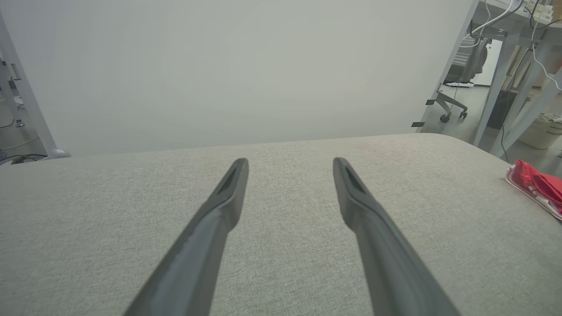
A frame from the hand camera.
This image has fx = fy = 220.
The scene depth at the spot at pixel 41,117 is four hundred eighty-four millimetres.
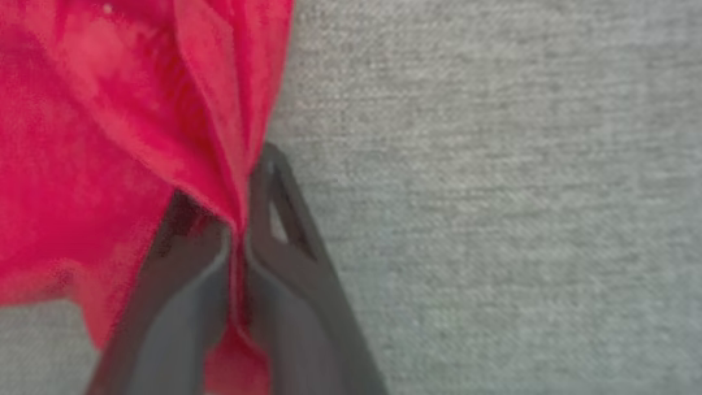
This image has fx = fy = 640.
The scene depth at the spot at pixel 341,209 is one hundred three millimetres.
